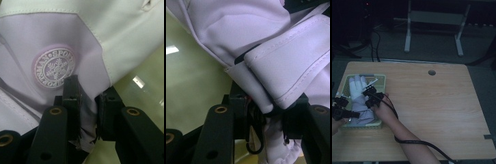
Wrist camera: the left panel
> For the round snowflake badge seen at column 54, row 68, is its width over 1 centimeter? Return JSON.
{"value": true}
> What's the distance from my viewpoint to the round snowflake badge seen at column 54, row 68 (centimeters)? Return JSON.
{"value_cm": 8.5}
